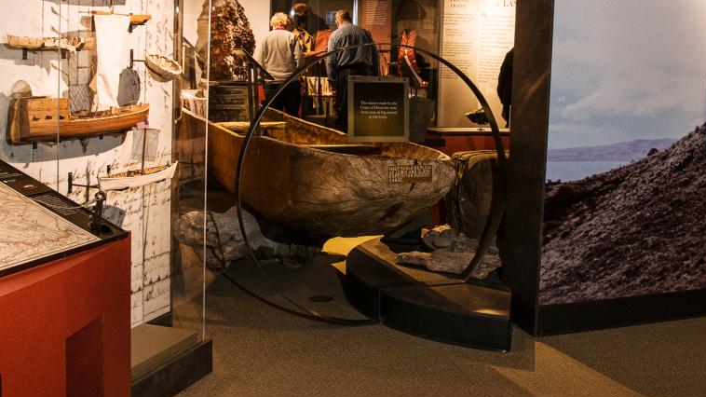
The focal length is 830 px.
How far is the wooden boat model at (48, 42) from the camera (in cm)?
277.3
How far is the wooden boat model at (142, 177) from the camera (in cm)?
301.0
